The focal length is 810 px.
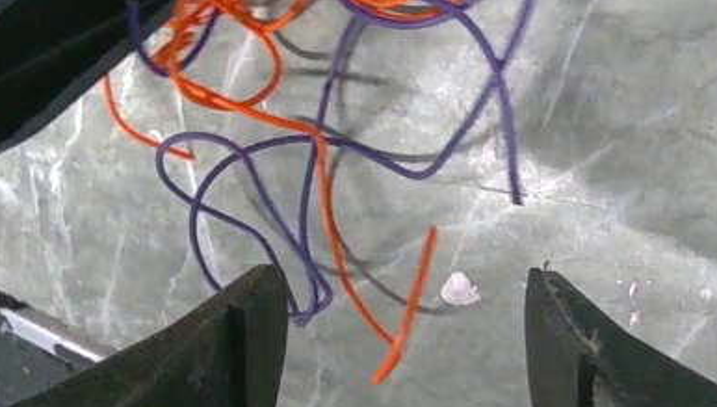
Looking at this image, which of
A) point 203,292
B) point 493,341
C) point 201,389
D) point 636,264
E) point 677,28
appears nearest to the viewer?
point 201,389

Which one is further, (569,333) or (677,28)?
(677,28)

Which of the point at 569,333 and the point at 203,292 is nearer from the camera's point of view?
the point at 569,333

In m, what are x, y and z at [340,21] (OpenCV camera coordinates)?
(-0.004, -0.042, 0.187)

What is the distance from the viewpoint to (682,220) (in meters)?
0.15

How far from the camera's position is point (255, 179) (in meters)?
0.22

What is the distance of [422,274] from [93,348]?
0.16 metres

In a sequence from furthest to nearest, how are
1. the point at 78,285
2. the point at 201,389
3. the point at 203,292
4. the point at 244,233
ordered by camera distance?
the point at 78,285 > the point at 203,292 > the point at 244,233 > the point at 201,389

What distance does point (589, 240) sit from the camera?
16.9 centimetres

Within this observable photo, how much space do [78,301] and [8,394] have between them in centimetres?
9.2

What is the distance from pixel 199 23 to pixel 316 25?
1.43 inches

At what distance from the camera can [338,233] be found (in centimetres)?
21.2

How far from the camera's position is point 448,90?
0.18m

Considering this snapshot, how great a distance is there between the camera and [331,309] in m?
0.23

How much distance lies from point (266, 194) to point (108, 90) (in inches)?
2.46

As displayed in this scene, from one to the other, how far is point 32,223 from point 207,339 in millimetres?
219

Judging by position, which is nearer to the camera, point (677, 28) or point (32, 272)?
point (677, 28)

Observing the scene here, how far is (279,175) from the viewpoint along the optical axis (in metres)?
0.22

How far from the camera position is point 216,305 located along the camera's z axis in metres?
0.12

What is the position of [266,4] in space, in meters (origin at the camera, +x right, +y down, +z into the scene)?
(-0.022, -0.048, 0.197)

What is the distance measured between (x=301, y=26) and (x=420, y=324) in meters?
0.08

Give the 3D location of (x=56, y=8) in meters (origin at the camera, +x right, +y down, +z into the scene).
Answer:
(-0.055, -0.036, 0.152)

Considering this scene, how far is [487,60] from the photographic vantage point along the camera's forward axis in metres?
0.17
